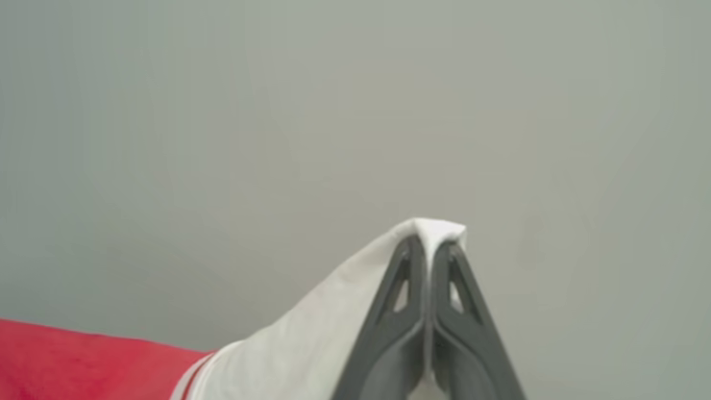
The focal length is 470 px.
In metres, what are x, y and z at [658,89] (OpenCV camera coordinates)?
(0.223, -0.082, 0.323)

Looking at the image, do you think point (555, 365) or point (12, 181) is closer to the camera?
point (555, 365)

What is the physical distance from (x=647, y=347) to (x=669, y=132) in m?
0.19

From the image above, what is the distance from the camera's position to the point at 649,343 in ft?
1.26

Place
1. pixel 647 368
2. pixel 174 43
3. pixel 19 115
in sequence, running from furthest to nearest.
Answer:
pixel 19 115, pixel 174 43, pixel 647 368

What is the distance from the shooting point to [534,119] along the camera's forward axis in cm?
36.8

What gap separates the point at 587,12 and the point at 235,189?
365 millimetres

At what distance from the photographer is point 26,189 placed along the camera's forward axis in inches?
25.44

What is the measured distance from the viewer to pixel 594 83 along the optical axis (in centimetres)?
34.1

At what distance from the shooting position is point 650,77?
1.057ft

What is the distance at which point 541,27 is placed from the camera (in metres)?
0.34

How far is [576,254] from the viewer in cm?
38.5

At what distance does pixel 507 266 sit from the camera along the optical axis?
0.41 m

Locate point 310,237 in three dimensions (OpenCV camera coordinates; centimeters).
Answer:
(-4.4, 3.8, 49.1)

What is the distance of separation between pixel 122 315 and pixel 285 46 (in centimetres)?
44.5

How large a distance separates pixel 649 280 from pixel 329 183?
0.978 ft

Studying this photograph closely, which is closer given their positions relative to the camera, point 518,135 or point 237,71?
point 518,135

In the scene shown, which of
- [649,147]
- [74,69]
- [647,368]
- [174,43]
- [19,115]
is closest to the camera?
[649,147]

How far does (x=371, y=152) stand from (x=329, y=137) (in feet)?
0.14

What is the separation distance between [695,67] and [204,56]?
0.42 m

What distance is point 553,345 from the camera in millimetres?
423

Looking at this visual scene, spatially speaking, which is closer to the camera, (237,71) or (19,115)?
(237,71)

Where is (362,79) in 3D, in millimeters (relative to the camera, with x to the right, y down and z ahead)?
(7, -105, 413)
